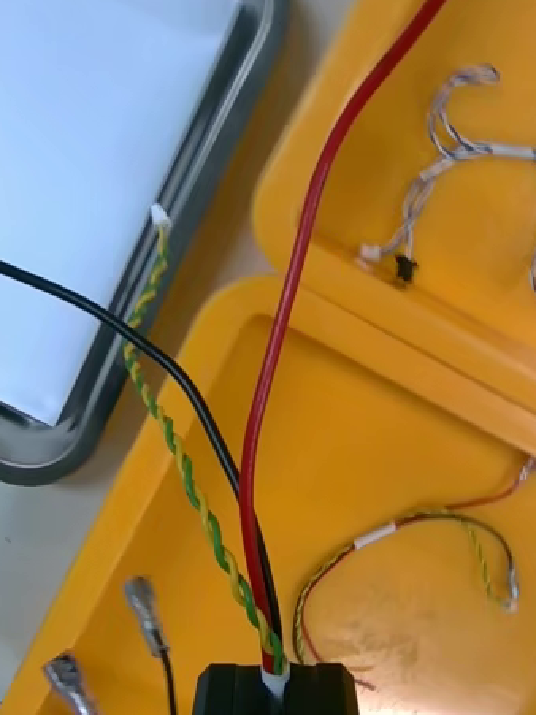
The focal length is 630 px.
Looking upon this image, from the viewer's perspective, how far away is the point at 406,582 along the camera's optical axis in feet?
1.090

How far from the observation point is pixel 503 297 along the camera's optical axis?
297 millimetres

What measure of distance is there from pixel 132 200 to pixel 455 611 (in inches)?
10.69

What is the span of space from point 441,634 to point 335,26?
1.025 feet

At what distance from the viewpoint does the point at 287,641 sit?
1.117 ft

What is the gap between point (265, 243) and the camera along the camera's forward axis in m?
0.227

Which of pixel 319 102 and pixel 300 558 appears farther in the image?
pixel 300 558

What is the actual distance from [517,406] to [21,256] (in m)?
0.227

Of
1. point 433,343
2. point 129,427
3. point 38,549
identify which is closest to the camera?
point 433,343

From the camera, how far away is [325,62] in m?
0.214

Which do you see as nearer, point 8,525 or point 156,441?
point 156,441

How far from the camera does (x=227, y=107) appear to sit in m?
0.249

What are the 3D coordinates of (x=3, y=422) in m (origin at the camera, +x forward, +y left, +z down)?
(0.303, 0.128, 0.032)

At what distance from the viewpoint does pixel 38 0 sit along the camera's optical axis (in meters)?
0.267

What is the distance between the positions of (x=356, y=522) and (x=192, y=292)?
145 mm

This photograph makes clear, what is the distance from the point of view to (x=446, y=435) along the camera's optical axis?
31.3cm

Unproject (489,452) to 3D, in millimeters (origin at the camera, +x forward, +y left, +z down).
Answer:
(315, -113, 49)

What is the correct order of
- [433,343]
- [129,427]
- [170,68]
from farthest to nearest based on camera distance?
[129,427] → [170,68] → [433,343]

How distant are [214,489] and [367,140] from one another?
0.183 m

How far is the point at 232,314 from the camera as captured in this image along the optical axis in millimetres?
233

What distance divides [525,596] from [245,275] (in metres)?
0.231

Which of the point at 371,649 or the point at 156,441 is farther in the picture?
the point at 371,649

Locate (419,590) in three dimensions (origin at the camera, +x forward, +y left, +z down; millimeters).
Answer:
(333, -82, 126)
